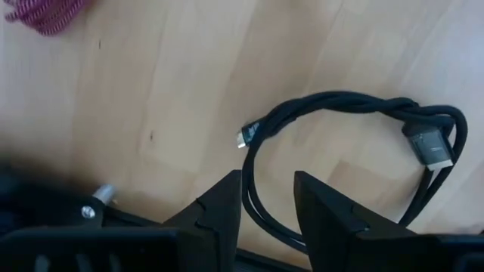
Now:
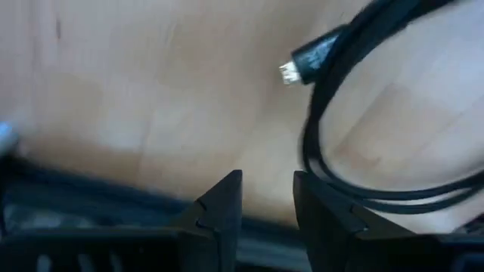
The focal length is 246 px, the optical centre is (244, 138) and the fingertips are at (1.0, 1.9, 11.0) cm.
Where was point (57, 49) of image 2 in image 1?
[150, 146]
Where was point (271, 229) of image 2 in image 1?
[274, 267]
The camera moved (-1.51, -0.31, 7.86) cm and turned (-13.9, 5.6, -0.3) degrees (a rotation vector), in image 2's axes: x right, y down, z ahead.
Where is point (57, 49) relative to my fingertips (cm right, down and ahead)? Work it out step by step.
Same point in image 1: (150, 146)
Lens distortion: small
Corrected for the turn = (150, 146) rotated by (13.9, -5.6, 0.3) degrees = (119, 84)
Parallax in x = 119 − 57 = 62 px
Pixels from centre = 119 − 244 = -125 px
Depth = (focal length × move right − pixels from centre × move ahead) ÷ parallax = (246 × (-1.51) − (-125) × 7.86) ÷ 62 = (-371.46 − (-982.5)) ÷ 62 = 611.04 ÷ 62 = 9.9 cm
Right of the camera = (x − centre x) × depth ÷ focal length = (57 − 244) × 9.9 ÷ 246 = -7.5 cm
Down from the camera = (y − centre y) × depth ÷ focal length = (49 − 138) × 9.9 ÷ 246 = -3.6 cm
From the fingertips = (right, down, depth) − fingertips = (-7.5, -3.6, 9.9) − (1.0, 1.9, 11.0) = (-8.5, -5.5, -1.1) cm
Would closing now pinch that exact spot? no
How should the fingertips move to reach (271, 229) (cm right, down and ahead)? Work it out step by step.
Same point in image 1: (274, 267)
Lens distortion: small
Corrected for the turn = (274, 267) rotated by (13.9, -5.6, 0.3) degrees = (248, 198)
Parallax in y = 198 − 229 = -31 px
Pixels from centre = 198 − 138 = 60 px
Depth = (focal length × move down − pixels from centre × move ahead) ÷ parallax = (246 × (-0.31) − 60 × 7.86) ÷ (-31) = (-76.26 − 471.6) ÷ (-31) = -547.86 ÷ (-31) = 17.7 cm
Right of the camera = (x − centre x) × depth ÷ focal length = (271 − 244) × 17.7 ÷ 246 = 1.9 cm
Down from the camera = (y − centre y) × depth ÷ focal length = (229 − 138) × 17.7 ÷ 246 = 6.5 cm
From the fingertips = (right, down, depth) − fingertips = (1.9, 6.5, 17.7) − (1.0, 1.9, 11.0) = (0.9, 4.6, 6.7) cm
Would closing now pinch that exact spot? no
